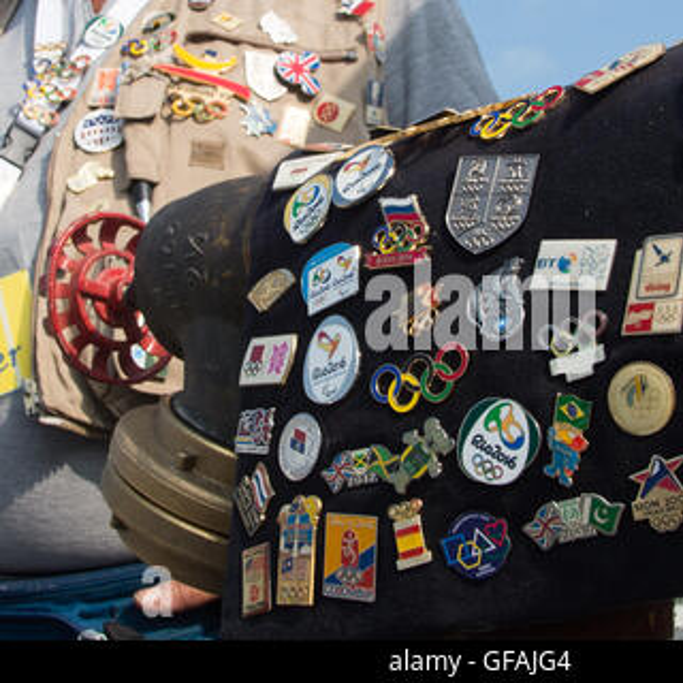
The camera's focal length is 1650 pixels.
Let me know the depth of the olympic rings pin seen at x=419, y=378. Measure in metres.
~0.490 m
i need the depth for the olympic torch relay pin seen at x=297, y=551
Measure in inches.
~19.7 in
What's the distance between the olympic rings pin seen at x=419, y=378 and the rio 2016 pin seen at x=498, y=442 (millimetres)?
~38 mm
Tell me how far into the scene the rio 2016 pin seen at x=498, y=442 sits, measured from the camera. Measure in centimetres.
~46.6 cm
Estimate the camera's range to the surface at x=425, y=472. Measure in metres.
~0.479 m
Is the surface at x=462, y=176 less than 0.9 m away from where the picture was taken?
yes
